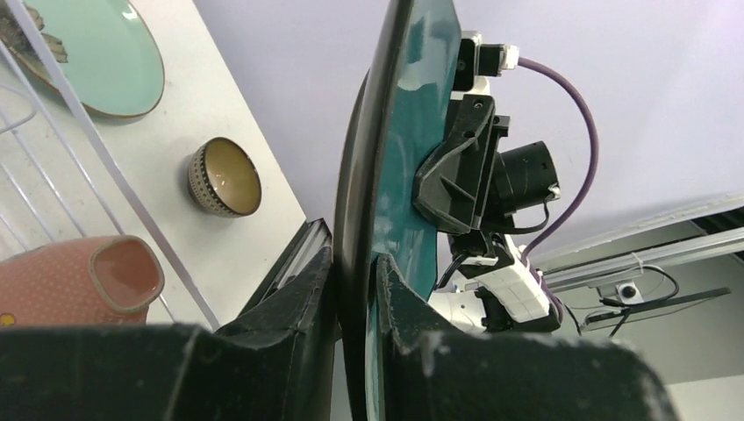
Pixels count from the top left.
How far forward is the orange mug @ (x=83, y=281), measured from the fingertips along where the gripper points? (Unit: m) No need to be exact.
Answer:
0.03
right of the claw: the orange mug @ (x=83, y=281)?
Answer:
No
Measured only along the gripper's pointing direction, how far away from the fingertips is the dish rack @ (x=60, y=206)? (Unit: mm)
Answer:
143
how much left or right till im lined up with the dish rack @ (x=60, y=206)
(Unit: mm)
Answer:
286 left
